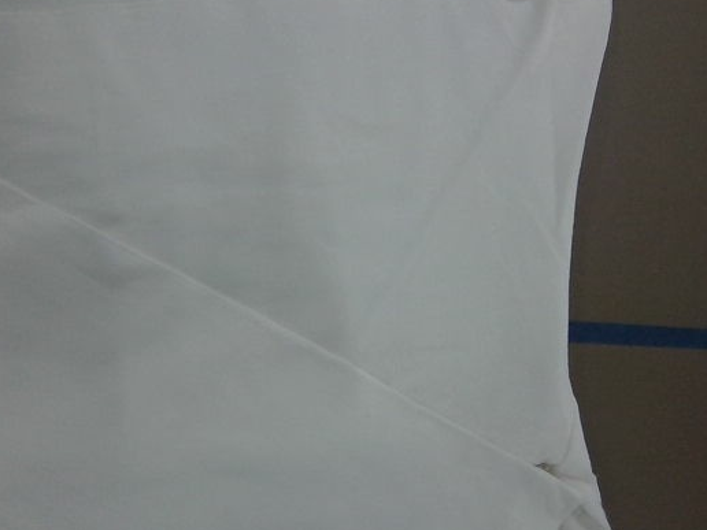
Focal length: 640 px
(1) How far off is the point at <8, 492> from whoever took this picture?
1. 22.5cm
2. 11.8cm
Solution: 1.
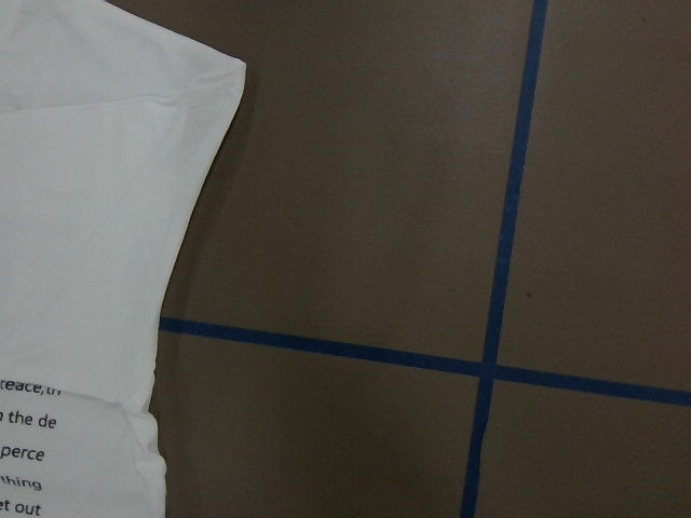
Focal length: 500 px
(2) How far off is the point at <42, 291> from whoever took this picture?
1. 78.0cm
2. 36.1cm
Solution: 2.
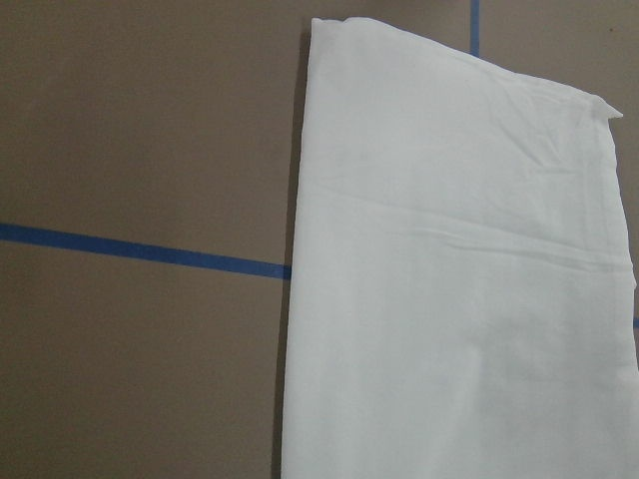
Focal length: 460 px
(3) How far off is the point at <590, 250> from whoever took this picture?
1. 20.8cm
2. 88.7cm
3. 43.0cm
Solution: 3.
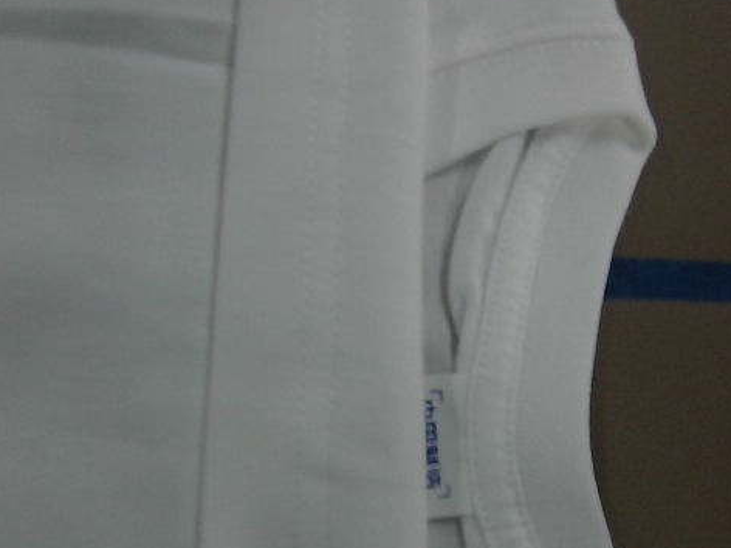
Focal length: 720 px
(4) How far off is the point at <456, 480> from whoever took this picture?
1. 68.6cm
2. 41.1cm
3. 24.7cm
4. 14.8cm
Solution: 4.
